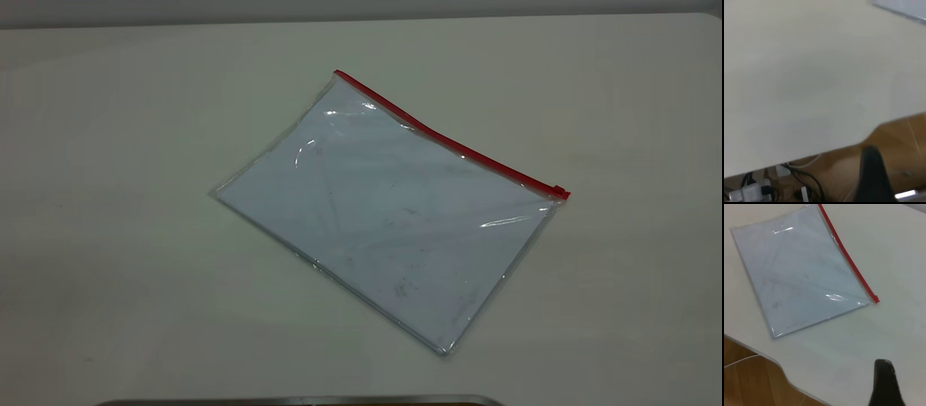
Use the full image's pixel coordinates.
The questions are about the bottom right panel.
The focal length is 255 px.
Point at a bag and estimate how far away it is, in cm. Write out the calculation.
Position in the image: (799, 275)
Edge pixels: (752, 286), (845, 249)
Span in pixels = √((845 − 752)² + (286 − 249)²) = 100 px
True span ≈ 23.2 cm
Depth = focal length × true span ÷ span in pixels = 255 × 23.2 ÷ 100 = 59.2 cm
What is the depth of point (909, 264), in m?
0.621
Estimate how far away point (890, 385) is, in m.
0.099
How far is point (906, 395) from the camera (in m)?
0.459
